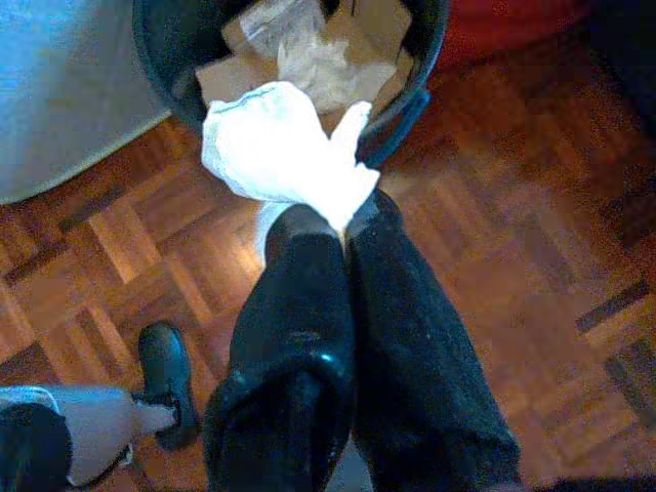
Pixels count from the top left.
So how far away from us is the crumpled white tissue near (282, 153) in this picture? (in cm) A rough figure will do. Tell me briefly. Answer: Depth: 9 centimeters.
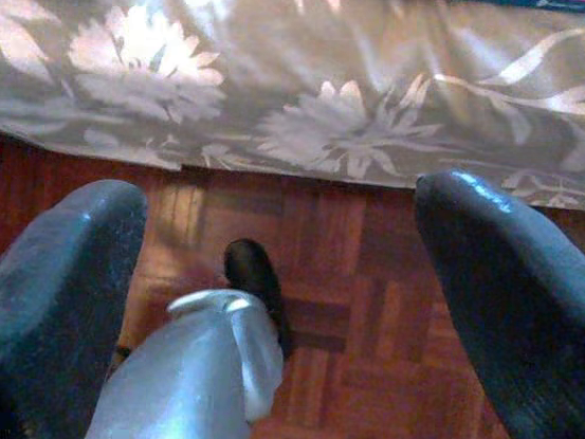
So how far away from us is the flowered sheet near (314, 99) in this picture? (in cm) A rough figure will do. Tell me briefly. Answer: Depth: 31 centimeters.
